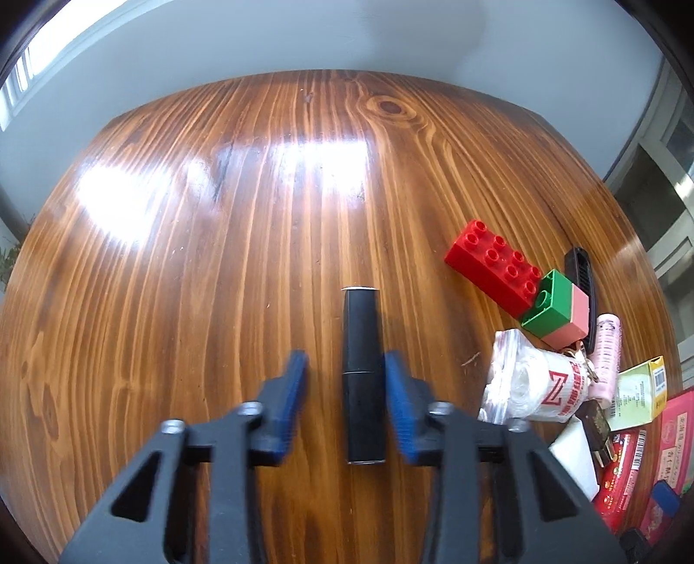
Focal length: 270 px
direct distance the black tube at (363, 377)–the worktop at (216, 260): 4.5 inches
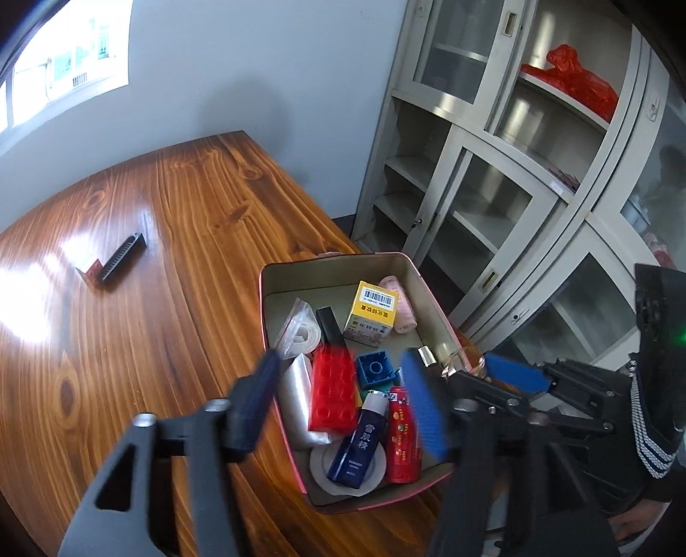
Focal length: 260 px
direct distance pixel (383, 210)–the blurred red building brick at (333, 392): 48.1 inches
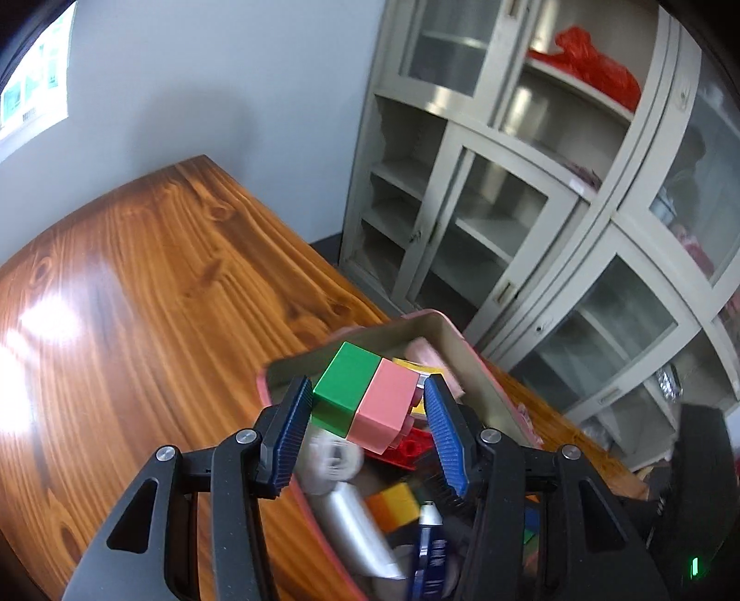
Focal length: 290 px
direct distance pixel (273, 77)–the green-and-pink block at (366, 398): 33.7 inches
